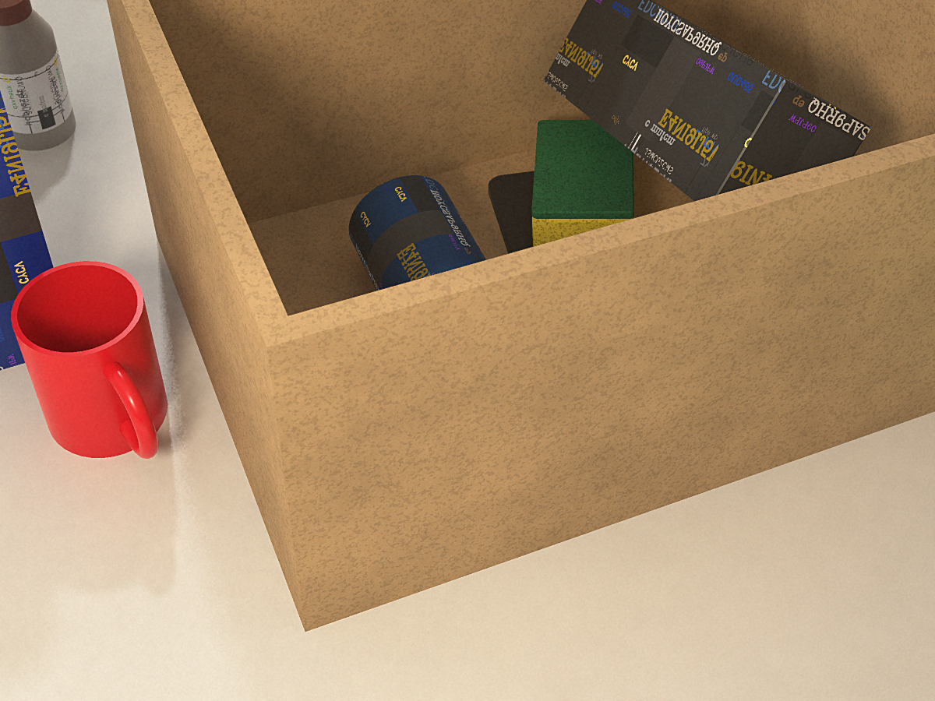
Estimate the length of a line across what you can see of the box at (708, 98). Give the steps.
Actual size ≈ 7.4 cm
Edges: (663, 176), (737, 49)
Size in pixels = sqrt((737 - 663)^2 + (176 - 49)^2) = 147 px
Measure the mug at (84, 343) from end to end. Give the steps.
Actual size ≈ 10.8 cm
Edges: (66, 263), (111, 457)
Size in pixels = sqrt((111 - 66)^2 + (457 - 263)^2) = 199 px
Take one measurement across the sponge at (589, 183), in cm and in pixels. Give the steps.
Actual size ≈ 6.1 cm
Edges: (534, 183), (633, 183)
Size in pixels = 633 - 534 = 99 px
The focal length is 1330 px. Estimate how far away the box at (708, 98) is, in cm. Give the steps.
Depth = focal length * actual size / size in pixels = 1330 * 7.4 / 147 = 67.0 cm
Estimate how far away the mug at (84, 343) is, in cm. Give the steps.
Depth = focal length * actual size / size in pixels = 1330 * 10.8 / 199 = 72.2 cm
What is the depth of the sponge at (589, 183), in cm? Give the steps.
Depth = focal length * actual size / size in pixels = 1330 * 6.1 / 99 = 81.9 cm
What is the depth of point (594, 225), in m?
0.804
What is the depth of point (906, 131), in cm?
73.1
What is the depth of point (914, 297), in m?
0.663
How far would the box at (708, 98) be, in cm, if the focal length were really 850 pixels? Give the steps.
Depth = focal length * actual size / size in pixels = 850 * 7.4 / 147 = 42.8 cm
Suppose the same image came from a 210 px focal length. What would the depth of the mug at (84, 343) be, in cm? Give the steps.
Depth = focal length * actual size / size in pixels = 210 * 10.8 / 199 = 11.4 cm
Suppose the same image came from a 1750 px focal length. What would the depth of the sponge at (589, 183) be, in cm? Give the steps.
Depth = focal length * actual size / size in pixels = 1750 * 6.1 / 99 = 107.8 cm
